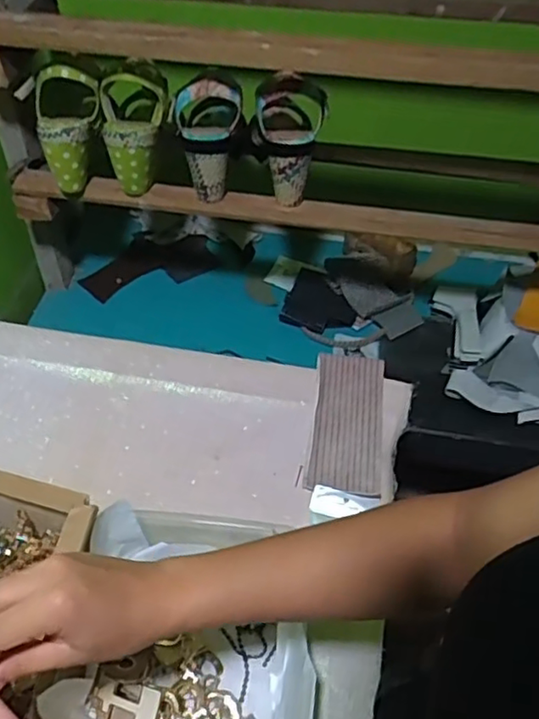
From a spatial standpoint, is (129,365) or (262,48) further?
(129,365)

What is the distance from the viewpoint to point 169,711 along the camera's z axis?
505 mm

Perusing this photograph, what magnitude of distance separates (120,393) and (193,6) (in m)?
0.505

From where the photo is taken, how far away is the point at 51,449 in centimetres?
68.0

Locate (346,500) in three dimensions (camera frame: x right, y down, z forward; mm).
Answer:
(81, 148, 649)

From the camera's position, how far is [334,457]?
691 millimetres

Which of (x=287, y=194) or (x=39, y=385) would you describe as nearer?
(x=39, y=385)

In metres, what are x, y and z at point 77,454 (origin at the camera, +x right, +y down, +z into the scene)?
(-0.215, 0.107, 0.682)

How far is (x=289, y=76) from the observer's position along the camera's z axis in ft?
2.345

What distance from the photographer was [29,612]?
0.319 m

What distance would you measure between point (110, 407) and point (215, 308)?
387mm

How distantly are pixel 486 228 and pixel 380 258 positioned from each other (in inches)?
12.51

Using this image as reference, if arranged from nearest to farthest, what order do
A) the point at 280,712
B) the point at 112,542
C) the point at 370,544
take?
the point at 370,544 < the point at 280,712 < the point at 112,542

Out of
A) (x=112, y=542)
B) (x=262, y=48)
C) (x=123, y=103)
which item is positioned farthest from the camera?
(x=123, y=103)

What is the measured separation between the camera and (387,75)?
0.685m

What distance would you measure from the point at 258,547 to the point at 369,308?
27.06 inches

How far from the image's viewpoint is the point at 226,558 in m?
0.390

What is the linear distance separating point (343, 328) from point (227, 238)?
320mm

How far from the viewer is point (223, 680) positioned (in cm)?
53.2

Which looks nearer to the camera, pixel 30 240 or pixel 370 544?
pixel 370 544

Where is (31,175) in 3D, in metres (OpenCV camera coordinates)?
(-0.324, -0.250, 0.848)

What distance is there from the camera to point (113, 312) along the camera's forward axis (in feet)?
3.502

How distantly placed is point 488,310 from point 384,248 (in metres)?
0.208
